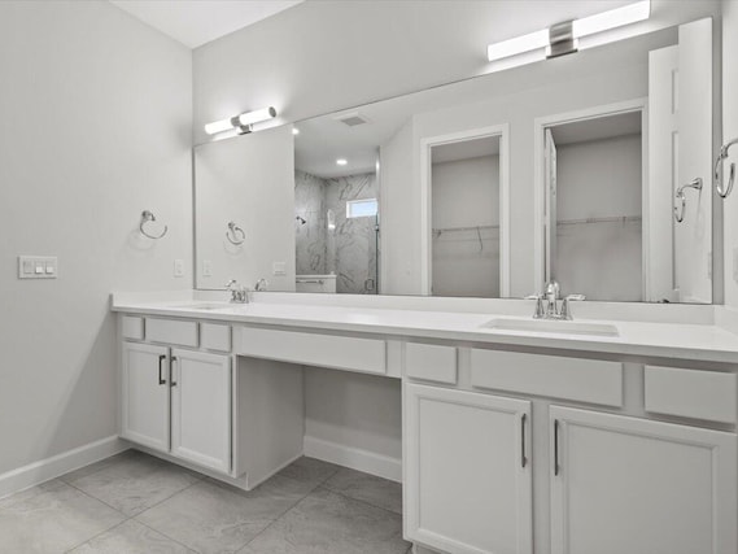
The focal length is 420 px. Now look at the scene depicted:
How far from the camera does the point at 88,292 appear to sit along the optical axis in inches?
89.8

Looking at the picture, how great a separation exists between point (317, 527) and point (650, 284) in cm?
161

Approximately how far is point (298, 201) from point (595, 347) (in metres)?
1.71

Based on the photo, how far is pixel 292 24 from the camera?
238 centimetres

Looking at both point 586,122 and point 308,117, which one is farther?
point 308,117

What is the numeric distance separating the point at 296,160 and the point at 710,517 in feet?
7.35

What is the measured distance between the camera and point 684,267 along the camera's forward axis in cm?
149

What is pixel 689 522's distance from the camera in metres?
1.02

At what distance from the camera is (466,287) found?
73.5 inches

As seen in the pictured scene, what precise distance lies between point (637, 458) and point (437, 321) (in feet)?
2.39

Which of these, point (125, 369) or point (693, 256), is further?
point (125, 369)

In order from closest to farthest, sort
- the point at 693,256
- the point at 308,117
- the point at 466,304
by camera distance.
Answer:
the point at 693,256, the point at 466,304, the point at 308,117

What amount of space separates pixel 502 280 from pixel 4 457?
2412mm

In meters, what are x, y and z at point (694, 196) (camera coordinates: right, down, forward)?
(1.16, -0.29, 1.45)

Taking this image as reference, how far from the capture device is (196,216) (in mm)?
2828

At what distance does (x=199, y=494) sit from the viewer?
195 cm

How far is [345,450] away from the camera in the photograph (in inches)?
88.0

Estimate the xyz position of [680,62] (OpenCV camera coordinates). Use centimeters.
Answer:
(113, -77, 148)

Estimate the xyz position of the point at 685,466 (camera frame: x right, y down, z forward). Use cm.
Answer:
(80, 48, 102)

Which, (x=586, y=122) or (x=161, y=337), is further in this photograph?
(x=161, y=337)

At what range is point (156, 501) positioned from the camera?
6.21 feet

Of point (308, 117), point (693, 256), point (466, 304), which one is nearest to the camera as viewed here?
point (693, 256)

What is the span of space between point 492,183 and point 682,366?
3.41 ft
